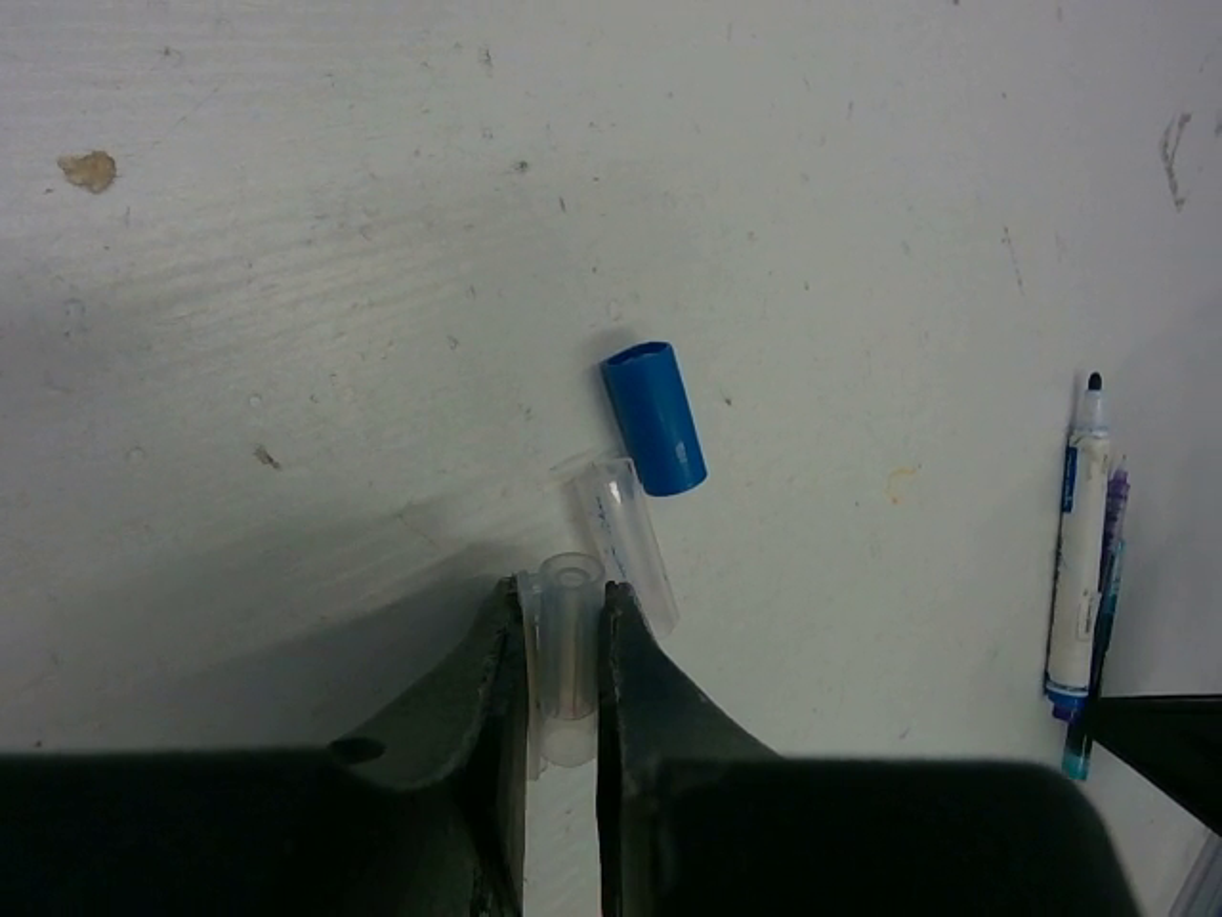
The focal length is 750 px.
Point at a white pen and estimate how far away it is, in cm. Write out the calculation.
Position in the image: (1089, 453)
Opposite edges: (1065, 717), (1096, 373)
Span in pixels = √((1096 − 1065)² + (717 − 373)²) = 345 px
Physical span ≈ 14.8 cm
Depth = focal length × physical span ÷ span in pixels = 750 × 14.8 ÷ 345 = 32.2 cm
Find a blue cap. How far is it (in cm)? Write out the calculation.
Position in the image: (642, 377)
Opposite edges: (621, 429), (689, 410)
Span in pixels = √((689 − 621)² + (429 − 410)²) = 71 px
Physical span ≈ 1.5 cm
Depth = focal length × physical span ÷ span in pixels = 750 × 1.5 ÷ 71 = 15.8 cm
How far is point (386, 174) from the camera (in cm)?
13.0
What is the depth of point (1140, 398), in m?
0.359
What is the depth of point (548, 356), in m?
0.153
